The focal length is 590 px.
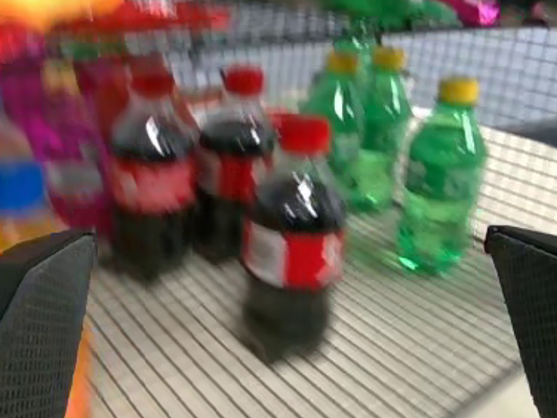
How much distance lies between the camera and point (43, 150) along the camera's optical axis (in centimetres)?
44.6

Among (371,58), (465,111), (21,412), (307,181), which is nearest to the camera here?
(21,412)

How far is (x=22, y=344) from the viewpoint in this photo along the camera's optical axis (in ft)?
0.230

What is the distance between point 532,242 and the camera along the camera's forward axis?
9.3cm

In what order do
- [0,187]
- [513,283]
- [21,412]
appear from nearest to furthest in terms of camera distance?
1. [21,412]
2. [513,283]
3. [0,187]

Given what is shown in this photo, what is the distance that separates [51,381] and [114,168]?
0.315 meters

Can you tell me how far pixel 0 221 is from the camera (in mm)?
219

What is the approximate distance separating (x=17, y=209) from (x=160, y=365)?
6.62 inches

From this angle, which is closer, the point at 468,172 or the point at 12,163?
the point at 12,163

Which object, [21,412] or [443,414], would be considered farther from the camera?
[443,414]

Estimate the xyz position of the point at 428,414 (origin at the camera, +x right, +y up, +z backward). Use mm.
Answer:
(86, -119, -346)

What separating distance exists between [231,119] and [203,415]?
0.200m

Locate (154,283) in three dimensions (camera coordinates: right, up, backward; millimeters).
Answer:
(-91, -55, -426)

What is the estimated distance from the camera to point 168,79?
380mm

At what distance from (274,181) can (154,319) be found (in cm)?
13.5

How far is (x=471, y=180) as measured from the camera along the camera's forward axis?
0.444 metres

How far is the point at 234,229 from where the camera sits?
0.438 m

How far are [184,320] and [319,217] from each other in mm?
130

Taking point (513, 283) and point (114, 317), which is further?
point (114, 317)

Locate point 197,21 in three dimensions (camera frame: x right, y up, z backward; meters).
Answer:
(-0.027, 0.062, -0.188)

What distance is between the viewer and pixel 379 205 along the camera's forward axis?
55.8 centimetres

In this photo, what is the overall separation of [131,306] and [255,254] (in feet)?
0.384

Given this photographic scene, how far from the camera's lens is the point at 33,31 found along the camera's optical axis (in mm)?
167
